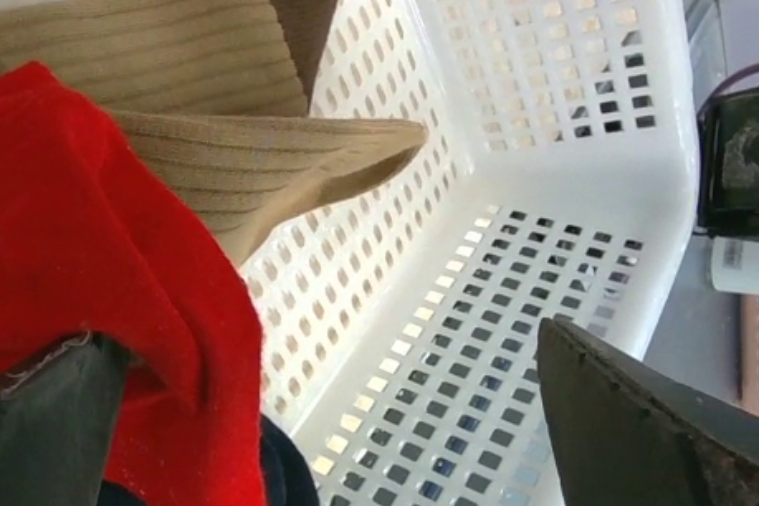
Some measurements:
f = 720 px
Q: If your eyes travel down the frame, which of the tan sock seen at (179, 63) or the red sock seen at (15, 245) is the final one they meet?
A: the red sock
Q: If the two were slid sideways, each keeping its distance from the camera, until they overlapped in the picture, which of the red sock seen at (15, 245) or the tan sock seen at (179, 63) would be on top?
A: the red sock
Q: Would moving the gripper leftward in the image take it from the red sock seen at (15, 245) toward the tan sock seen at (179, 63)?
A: no
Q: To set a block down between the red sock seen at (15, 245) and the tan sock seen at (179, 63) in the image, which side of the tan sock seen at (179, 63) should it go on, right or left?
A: left
